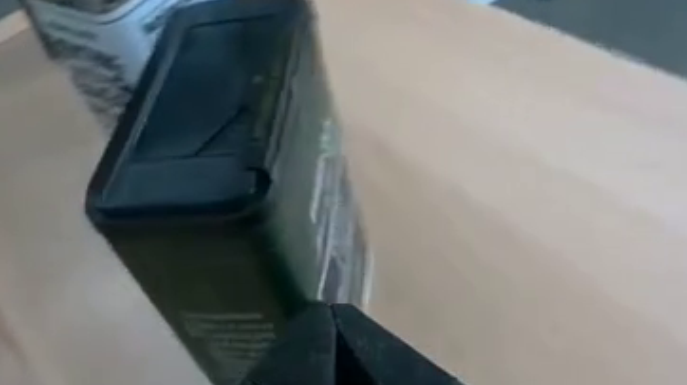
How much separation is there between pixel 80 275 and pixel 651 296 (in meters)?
0.337

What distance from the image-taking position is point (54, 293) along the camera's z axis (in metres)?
0.377

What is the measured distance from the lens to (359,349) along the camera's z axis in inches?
3.30

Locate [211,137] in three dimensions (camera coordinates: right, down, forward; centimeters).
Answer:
(-2.4, -1.0, 10.8)

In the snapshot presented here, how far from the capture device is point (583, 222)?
170mm

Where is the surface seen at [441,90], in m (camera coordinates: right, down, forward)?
(0.032, -0.035, 0.216)

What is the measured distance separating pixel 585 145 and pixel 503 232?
0.039m

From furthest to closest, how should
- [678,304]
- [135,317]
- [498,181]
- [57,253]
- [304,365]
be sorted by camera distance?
1. [57,253]
2. [135,317]
3. [498,181]
4. [678,304]
5. [304,365]

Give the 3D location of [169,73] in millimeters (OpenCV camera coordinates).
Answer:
(-36, -25, 124)

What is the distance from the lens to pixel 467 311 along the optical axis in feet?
0.520

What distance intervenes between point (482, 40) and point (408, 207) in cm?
8.0

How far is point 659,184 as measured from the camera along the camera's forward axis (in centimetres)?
17.4

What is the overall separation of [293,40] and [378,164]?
81mm

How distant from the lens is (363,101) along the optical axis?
0.721 feet

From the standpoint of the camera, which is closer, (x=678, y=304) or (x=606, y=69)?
(x=678, y=304)

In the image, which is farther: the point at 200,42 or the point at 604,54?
the point at 604,54

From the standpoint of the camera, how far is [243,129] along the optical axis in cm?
10.7

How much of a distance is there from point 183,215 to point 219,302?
0.96 inches

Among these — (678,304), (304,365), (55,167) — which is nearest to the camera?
(304,365)

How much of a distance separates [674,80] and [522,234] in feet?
0.237

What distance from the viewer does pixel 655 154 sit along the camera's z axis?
18.1cm

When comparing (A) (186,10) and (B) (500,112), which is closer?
(A) (186,10)

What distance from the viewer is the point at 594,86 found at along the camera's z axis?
203 mm
